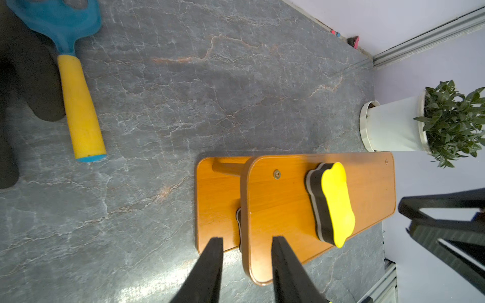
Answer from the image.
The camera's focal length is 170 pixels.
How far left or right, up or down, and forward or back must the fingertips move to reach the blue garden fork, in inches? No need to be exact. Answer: Left by 7 inches, up by 2 inches, forward by 4 inches
